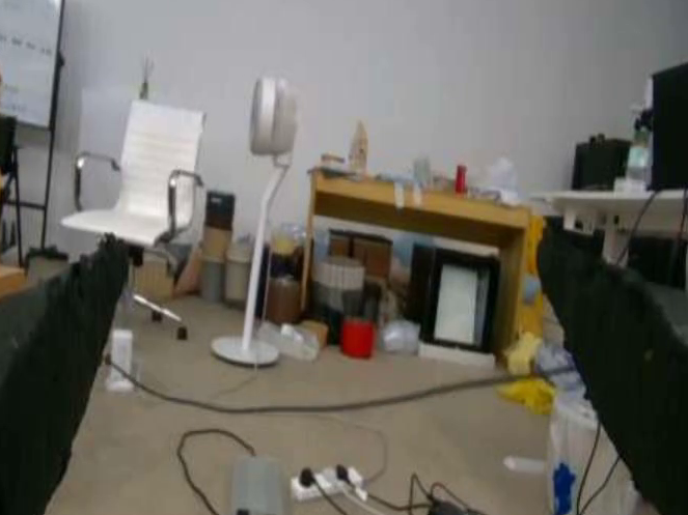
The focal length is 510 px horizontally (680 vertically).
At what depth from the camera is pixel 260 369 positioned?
2.25 m

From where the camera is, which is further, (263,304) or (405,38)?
(405,38)

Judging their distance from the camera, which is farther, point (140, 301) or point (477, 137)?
point (477, 137)

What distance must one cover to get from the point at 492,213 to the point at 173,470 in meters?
2.45

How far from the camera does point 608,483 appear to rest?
4.461 feet

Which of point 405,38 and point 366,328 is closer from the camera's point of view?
point 366,328

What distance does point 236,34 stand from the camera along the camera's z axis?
386.5 centimetres

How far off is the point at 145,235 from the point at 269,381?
73.6cm

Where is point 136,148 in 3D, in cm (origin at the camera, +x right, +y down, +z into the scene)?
(-110.7, -43.8, 260.3)

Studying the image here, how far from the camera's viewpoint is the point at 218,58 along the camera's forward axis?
385.0 centimetres

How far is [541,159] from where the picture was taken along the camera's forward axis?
170.99 inches

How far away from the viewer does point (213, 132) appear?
3.87 m

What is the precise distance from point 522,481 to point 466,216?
67.39 inches

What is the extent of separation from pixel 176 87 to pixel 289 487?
307.1 cm

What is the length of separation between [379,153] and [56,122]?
2.52 m

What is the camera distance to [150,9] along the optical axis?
374.6cm

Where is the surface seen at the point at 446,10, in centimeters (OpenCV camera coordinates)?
(81.8, -149.0, 414.0)

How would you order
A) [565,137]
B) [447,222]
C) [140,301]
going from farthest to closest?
[565,137], [447,222], [140,301]

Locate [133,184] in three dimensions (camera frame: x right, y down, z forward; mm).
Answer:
(-1108, -288, 2565)

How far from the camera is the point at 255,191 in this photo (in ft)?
12.94

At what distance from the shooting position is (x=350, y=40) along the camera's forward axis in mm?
4019

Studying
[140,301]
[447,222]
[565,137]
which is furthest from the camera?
[565,137]

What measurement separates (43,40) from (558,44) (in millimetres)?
4057
